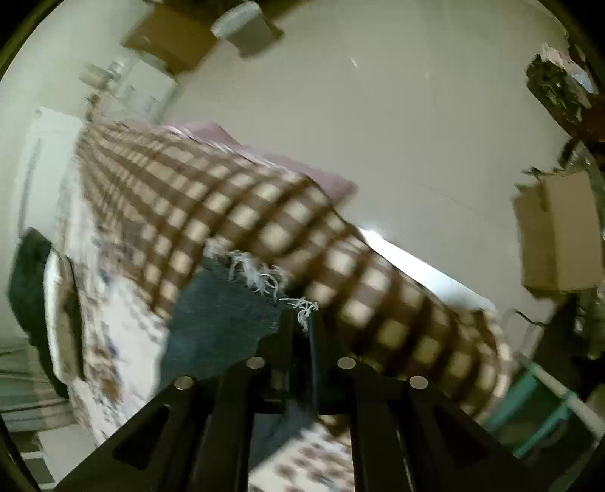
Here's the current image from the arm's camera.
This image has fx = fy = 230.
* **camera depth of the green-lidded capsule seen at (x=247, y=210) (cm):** not in frame
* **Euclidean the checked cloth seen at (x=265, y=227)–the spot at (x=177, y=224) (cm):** 8
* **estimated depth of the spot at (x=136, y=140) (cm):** 27
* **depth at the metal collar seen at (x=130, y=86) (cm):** not found
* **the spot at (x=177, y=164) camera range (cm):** 21
